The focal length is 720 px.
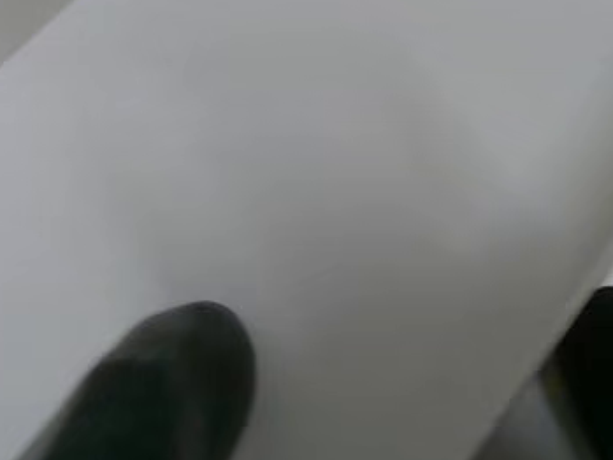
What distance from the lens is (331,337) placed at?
0.360 feet

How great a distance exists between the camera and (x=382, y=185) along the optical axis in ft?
0.41

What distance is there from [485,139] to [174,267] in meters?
0.06

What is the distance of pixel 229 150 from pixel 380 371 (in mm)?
56

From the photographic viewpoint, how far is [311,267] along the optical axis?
4.66 inches

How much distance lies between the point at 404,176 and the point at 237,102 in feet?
0.14

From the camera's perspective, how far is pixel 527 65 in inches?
5.33

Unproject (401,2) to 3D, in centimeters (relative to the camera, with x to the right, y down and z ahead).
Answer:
(2.1, -4.9, 15.9)

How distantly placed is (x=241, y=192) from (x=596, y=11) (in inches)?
3.03

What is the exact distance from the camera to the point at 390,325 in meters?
0.11

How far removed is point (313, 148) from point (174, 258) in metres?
0.03

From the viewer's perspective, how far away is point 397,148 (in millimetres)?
131

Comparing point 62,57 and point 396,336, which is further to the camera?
point 62,57

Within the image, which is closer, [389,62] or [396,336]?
[396,336]

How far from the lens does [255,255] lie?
12.3 cm

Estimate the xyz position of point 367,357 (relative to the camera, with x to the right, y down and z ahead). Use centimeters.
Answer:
(0.9, 1.9, 10.6)

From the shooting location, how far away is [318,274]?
0.385ft

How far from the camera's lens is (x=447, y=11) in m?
0.15

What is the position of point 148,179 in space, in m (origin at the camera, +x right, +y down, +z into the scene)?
(-0.029, -0.009, 0.138)
